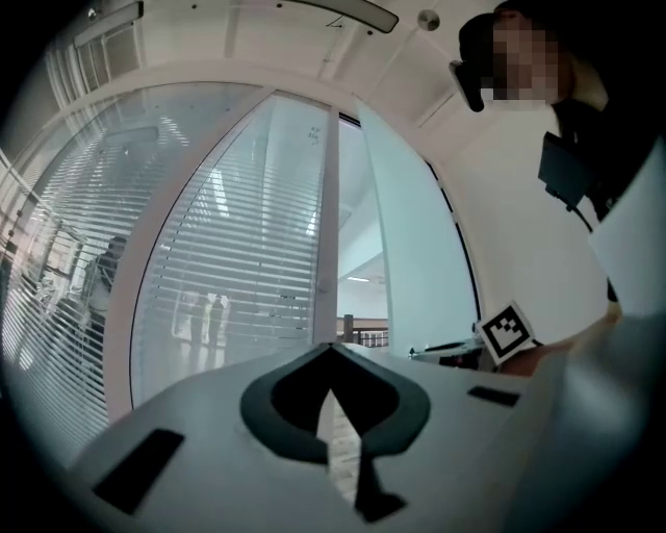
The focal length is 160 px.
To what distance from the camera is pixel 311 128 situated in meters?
0.606

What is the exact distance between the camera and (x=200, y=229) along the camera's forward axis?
0.305 metres

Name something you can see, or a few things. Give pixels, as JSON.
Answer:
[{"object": "frosted glass door", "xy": [412, 251]}]

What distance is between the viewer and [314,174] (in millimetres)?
500

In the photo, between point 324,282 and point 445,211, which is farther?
point 445,211

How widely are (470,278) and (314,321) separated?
3.220 ft

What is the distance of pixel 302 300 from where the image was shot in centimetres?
35.4

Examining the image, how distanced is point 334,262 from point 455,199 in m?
1.134

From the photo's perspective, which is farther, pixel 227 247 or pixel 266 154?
pixel 266 154

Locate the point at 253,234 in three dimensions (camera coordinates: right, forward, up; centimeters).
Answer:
(-19.1, 35.7, 7.5)

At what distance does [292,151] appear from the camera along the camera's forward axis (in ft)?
1.648

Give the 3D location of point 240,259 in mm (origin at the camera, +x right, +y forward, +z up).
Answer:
(-206, 328, 13)

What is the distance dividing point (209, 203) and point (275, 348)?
1.286 ft

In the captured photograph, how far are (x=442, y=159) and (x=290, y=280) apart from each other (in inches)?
61.16

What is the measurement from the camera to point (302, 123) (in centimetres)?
59.7

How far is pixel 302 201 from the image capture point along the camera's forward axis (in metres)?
0.444

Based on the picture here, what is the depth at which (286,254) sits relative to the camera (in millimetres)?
375
